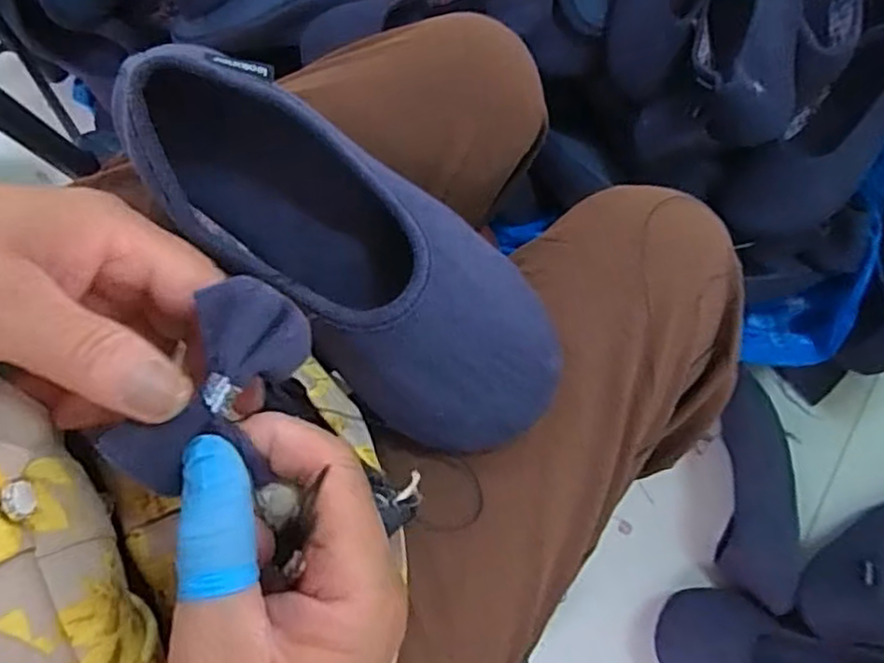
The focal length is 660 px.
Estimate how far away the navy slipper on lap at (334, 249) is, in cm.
31.1
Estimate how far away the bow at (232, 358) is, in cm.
21.2
